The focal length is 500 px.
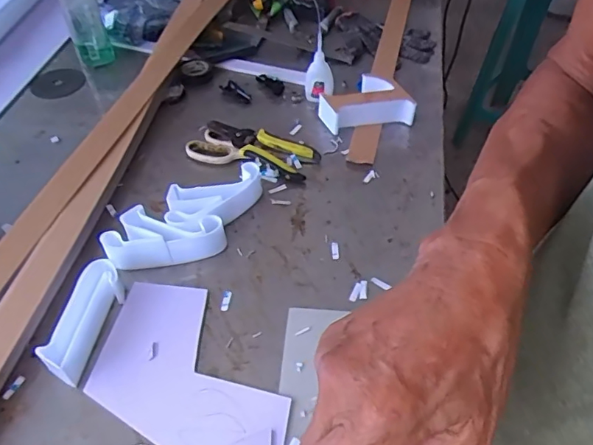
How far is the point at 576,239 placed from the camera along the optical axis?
26.3 centimetres

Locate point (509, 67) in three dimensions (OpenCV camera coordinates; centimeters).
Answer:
(80.7, -58.8, 191.2)

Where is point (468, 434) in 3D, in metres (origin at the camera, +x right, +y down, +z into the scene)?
(0.069, 0.085, 0.203)

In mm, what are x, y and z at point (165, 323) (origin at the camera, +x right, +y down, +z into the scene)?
(-141, 109, 540)

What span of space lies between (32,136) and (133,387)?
47.6 cm

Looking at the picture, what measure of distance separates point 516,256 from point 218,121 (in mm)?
599

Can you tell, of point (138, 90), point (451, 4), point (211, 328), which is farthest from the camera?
point (451, 4)

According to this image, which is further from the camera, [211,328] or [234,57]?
[234,57]

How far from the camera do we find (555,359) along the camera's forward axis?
253mm

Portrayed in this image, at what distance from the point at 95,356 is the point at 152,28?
0.656 metres

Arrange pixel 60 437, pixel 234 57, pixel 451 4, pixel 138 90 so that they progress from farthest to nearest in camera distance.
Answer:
pixel 451 4 > pixel 234 57 > pixel 138 90 > pixel 60 437

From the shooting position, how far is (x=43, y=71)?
88.9 cm

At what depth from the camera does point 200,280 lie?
58.2 centimetres

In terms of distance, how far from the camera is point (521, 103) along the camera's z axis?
1.137 ft

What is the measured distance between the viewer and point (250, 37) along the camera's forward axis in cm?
94.9

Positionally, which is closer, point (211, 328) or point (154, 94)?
point (211, 328)

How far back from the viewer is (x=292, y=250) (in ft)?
2.023

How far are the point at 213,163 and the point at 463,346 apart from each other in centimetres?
56.2

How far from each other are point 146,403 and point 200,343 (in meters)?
0.079

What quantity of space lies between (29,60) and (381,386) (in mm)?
971

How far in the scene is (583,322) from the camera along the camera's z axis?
0.803ft

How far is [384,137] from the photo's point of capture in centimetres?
75.8

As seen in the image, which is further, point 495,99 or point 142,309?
point 495,99
